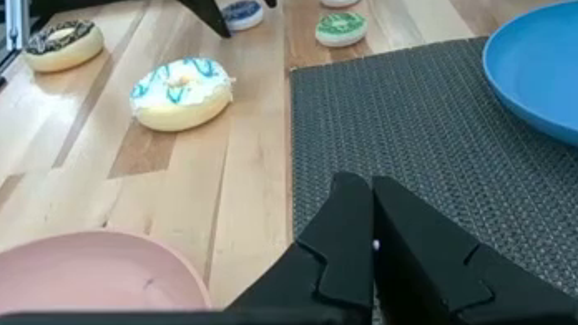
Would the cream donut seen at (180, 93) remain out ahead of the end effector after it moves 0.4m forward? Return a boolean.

false

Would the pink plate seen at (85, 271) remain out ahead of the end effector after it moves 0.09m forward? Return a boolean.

true

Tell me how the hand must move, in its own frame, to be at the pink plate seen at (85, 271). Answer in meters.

0.140m left, then 0.138m down, then 0.155m forward

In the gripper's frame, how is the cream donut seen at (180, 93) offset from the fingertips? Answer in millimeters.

118mm left, then 86mm down, then 307mm forward

